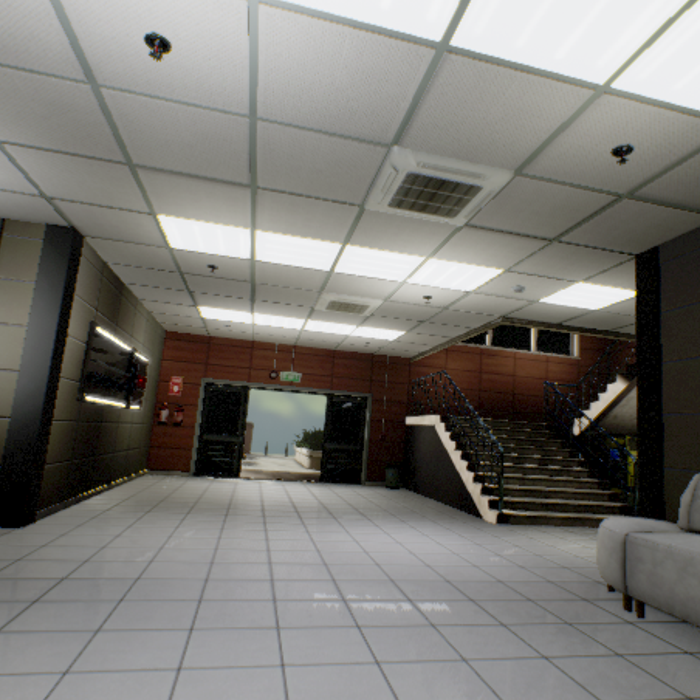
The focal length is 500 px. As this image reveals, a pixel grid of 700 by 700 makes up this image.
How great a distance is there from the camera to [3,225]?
5.73m

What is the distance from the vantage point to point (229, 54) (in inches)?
115

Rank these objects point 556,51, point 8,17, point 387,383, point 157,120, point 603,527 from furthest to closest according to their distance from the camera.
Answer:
point 387,383, point 603,527, point 157,120, point 8,17, point 556,51

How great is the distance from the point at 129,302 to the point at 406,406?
7009 mm

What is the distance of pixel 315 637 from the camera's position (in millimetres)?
2903

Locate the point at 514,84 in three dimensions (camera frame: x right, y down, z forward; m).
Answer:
(0.98, -1.56, 2.90)

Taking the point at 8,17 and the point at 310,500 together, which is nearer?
the point at 8,17

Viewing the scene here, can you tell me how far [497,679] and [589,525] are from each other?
6.24 metres

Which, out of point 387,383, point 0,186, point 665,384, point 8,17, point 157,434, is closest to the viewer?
point 8,17

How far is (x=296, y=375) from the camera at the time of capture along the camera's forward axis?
40.3 ft

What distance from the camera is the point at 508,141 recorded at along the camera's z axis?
11.3 ft

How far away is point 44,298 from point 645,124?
233 inches

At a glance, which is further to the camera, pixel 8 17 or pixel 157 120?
pixel 157 120

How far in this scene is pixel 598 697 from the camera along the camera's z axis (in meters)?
2.35

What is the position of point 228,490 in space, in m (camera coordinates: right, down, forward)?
(-2.28, 2.67, 9.49)

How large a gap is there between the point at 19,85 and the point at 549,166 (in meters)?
3.70

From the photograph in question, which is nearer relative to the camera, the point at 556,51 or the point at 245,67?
the point at 556,51

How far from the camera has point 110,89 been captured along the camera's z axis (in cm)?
336

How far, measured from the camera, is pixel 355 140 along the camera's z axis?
364 cm

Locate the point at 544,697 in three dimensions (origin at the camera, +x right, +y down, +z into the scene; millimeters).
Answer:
(946, 1687, 2329)

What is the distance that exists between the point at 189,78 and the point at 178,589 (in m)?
3.46

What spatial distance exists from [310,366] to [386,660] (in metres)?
9.89

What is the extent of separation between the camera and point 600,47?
2571 mm
